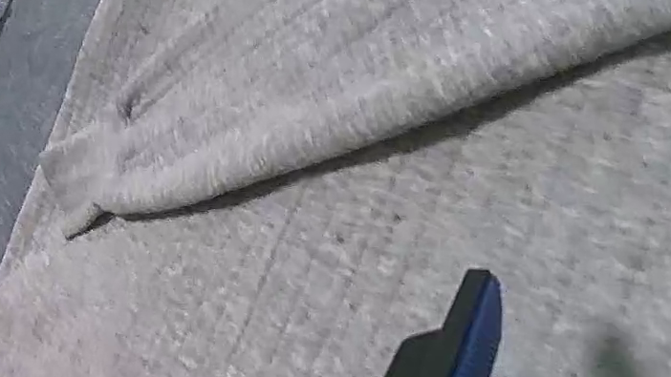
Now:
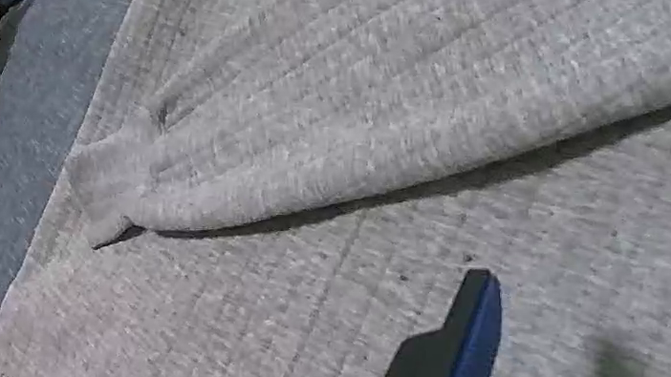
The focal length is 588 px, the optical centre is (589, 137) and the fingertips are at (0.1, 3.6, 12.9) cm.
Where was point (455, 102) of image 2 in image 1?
[384, 75]
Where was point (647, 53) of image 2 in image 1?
[553, 18]
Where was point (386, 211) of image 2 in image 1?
[325, 179]
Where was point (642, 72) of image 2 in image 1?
[547, 34]
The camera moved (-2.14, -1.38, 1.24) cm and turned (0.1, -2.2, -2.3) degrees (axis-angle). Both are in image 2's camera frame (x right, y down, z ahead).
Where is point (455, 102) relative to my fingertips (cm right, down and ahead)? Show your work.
Same point in image 1: (384, 75)
Lens distortion: too large to triangulate
Depth by eye ≈ 20.4 cm
Right of the camera ≈ -4.8 cm
Down from the camera ≈ -1.3 cm
From the fingertips = (right, down, depth) - fingertips = (-4.8, -1.3, 20.4) - (0.1, 3.6, 12.9) = (-4.9, -4.9, 7.5) cm
Would closing now pinch that exact spot? no
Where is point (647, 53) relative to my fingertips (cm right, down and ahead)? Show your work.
Same point in image 1: (553, 18)
Lens distortion: small
With the camera's turn undone = (553, 18) rotated by (-0.1, 2.2, 2.3) degrees = (580, 18)
Shift in x = 580 - 647 = -67 px
Pixels from centre = 580 - 589 = -9 px
Depth = (focal length × move right - pixels from centre × move ahead) / shift = (588 × (-2.14) - (-9) × 1.24) / (-67) = (-1258.32 - (-11.16)) / (-67) = -1247.16 / (-67) = 18.6 cm
Right of the camera = (x - centre x) × depth / focal length = (647 - 589) × 18.6 / 588 = 1.8 cm
Down from the camera = (y - centre y) × depth / focal length = (53 - 137) × 18.6 / 588 = -2.7 cm
From the fingertips = (right, down, depth) - fingertips = (1.8, -2.7, 18.6) - (0.1, 3.6, 12.9) = (1.7, -6.3, 5.7) cm
Would closing now pinch that exact spot? no
